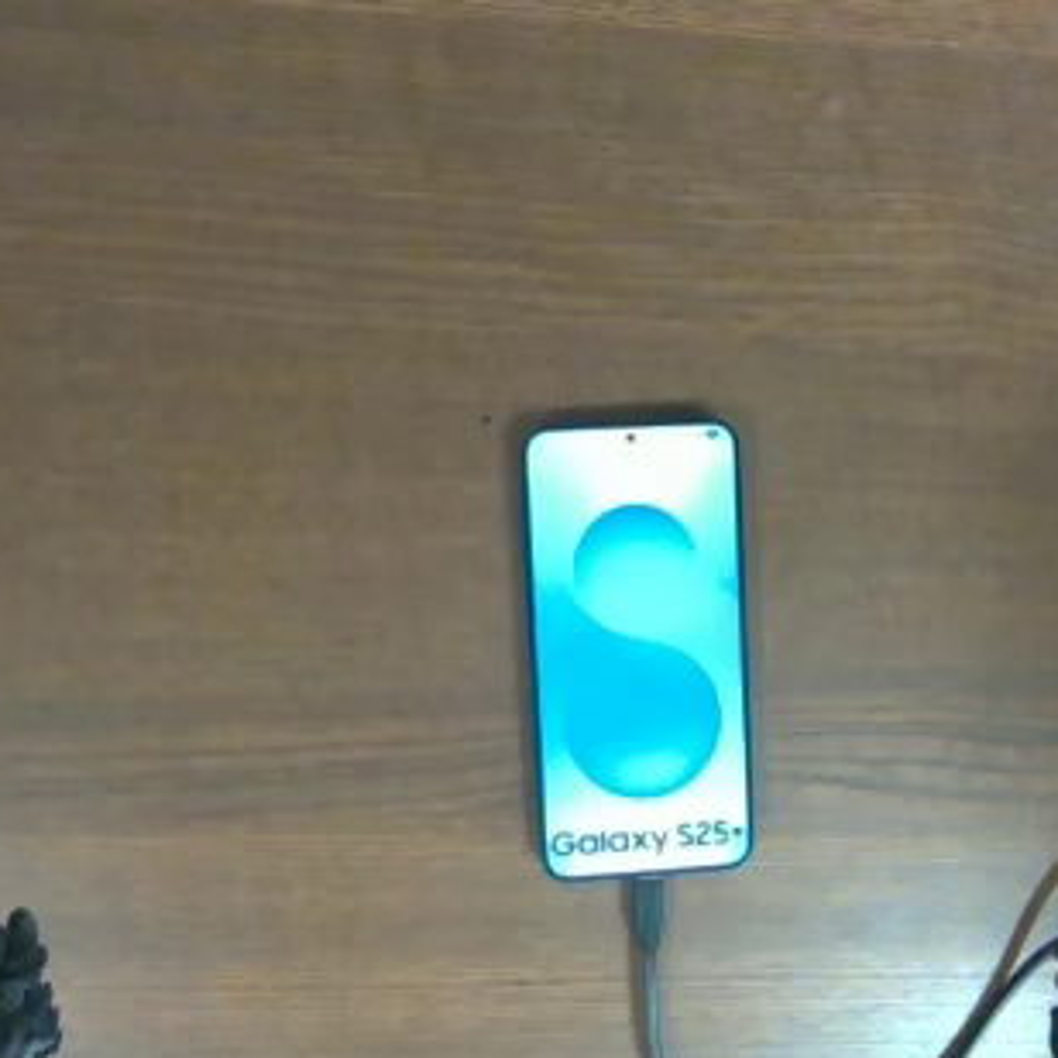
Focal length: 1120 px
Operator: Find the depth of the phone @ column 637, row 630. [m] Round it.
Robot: 0.39
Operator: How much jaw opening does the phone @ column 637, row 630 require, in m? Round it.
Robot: 0.07
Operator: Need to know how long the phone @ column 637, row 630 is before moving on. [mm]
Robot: 157
